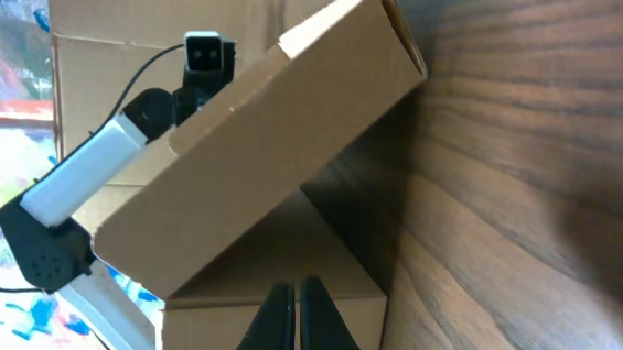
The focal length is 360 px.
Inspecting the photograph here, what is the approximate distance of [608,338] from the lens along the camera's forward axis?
2.99 inches

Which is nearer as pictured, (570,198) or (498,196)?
(570,198)

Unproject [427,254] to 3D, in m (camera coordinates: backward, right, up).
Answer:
(-0.137, 0.043, -0.030)

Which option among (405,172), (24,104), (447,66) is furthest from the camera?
(24,104)

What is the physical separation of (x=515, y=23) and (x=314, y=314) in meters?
0.093

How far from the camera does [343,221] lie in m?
0.219

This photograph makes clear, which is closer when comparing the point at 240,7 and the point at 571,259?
the point at 571,259

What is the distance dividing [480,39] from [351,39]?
0.041 meters

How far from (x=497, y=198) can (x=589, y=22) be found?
0.156 ft

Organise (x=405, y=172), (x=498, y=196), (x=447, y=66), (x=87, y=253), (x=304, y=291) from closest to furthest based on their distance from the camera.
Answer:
(x=304, y=291) < (x=498, y=196) < (x=447, y=66) < (x=405, y=172) < (x=87, y=253)

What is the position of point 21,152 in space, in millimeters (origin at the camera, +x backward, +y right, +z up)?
(-901, -763, 60)

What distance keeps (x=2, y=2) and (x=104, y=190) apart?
50.0cm

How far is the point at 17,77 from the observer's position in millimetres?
852

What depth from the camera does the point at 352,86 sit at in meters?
0.130

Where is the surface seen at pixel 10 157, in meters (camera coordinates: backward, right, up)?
(-0.899, -0.792, 0.045)

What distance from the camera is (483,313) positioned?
4.30 inches

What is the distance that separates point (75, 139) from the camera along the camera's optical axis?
3.000 ft

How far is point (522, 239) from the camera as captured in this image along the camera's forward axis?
3.80 inches

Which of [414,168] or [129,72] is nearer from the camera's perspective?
[414,168]

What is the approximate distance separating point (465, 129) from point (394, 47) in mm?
39

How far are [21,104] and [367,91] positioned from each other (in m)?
1.068

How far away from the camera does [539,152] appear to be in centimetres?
9.2

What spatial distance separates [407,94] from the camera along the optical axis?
15.2 cm
